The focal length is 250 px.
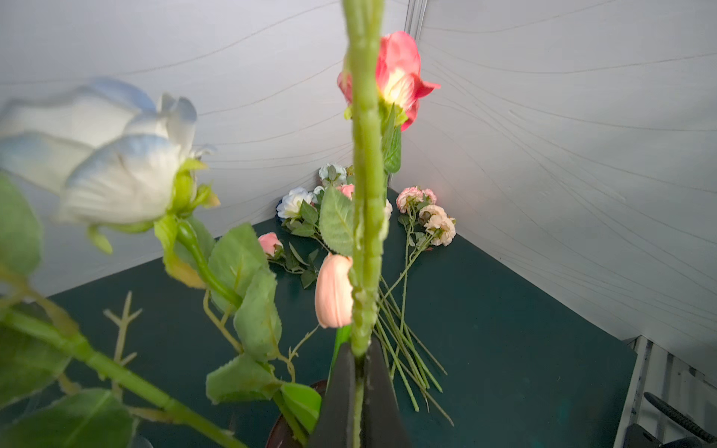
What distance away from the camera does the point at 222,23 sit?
1.382ft

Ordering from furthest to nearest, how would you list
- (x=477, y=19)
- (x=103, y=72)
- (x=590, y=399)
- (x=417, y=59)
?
(x=477, y=19)
(x=590, y=399)
(x=103, y=72)
(x=417, y=59)

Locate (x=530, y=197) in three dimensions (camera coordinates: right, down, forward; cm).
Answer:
(41.3, -4.0, 58.7)

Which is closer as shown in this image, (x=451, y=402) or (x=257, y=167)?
(x=451, y=402)

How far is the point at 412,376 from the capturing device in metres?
0.402

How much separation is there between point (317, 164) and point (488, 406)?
610 millimetres

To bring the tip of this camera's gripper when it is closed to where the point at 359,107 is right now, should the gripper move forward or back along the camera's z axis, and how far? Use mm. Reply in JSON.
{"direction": "back", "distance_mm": 37}

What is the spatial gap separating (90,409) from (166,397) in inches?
1.12

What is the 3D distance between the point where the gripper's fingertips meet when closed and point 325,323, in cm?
6.8

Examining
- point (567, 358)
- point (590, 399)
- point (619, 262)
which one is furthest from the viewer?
point (619, 262)

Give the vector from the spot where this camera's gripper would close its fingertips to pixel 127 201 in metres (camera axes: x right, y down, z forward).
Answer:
(-0.093, -0.056, 0.010)

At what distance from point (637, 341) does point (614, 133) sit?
38.4 centimetres

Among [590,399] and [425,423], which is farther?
[590,399]

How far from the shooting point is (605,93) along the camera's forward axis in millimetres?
447

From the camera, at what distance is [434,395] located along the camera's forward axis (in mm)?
389

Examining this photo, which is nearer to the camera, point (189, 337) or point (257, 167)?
point (189, 337)

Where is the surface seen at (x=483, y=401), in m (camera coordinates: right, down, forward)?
(0.201, 0.269, 0.389)

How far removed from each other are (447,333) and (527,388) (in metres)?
0.135

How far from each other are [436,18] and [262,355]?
80.3cm

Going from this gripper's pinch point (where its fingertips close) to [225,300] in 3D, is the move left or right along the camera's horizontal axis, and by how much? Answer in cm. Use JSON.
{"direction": "left", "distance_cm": 7.0}

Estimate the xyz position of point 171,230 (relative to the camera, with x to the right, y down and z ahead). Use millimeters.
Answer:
(-86, 7, 119)

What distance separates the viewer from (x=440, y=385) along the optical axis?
0.401 m

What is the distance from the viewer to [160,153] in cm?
10.4

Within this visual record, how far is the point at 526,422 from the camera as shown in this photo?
37.3cm

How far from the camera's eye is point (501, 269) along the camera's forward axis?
612mm

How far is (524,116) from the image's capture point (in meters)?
0.554

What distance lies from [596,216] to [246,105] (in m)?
0.735
